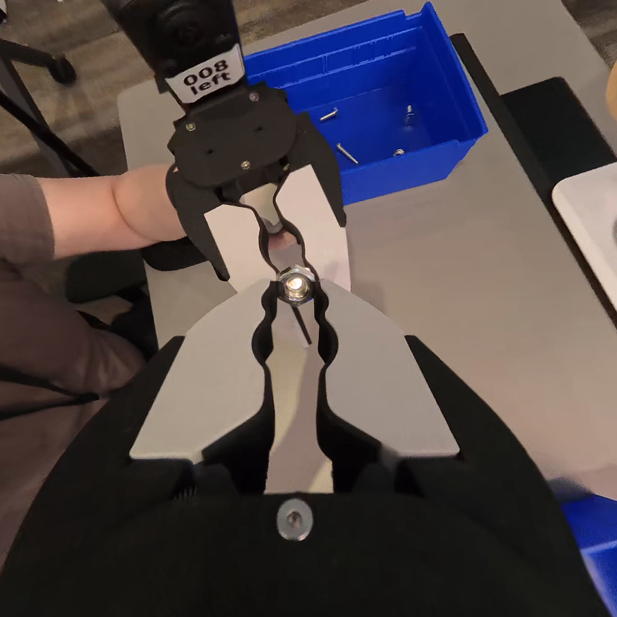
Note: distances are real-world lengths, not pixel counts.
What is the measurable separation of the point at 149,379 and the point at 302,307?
0.364m

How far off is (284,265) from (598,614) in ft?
1.426

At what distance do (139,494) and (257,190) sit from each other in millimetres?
171

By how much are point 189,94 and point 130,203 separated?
0.268 meters

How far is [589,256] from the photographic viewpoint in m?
0.416

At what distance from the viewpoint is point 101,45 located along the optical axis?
1.563 meters

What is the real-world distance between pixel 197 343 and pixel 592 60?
2.351 ft

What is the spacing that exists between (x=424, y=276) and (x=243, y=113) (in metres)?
0.333

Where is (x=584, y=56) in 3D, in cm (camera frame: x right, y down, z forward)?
(41.9, -38.6, 48.2)

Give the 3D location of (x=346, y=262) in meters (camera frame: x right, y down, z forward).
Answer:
(0.019, -0.025, 0.167)

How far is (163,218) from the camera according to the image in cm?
36.6

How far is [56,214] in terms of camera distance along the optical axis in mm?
360

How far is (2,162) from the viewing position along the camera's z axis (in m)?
1.465

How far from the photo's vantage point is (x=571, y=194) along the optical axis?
1.429 feet

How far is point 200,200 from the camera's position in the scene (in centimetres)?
17.4

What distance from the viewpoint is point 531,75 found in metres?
0.484

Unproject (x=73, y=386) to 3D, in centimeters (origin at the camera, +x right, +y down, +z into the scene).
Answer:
(-31.3, 10.1, 40.9)

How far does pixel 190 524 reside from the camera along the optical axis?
50 mm
